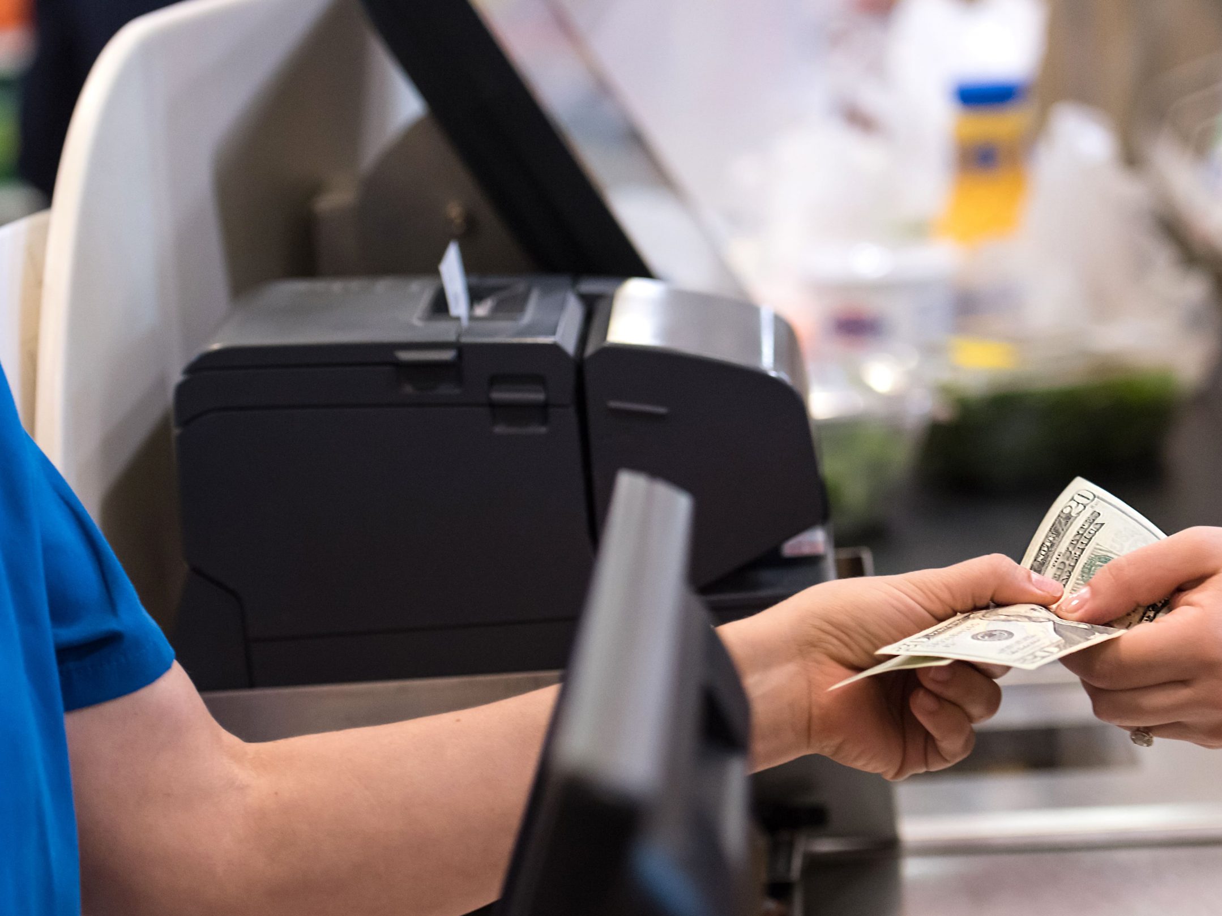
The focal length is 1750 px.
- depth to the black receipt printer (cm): 77
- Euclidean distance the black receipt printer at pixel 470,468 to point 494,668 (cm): 9
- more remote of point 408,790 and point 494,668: point 494,668
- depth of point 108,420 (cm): 79
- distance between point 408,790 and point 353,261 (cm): 45
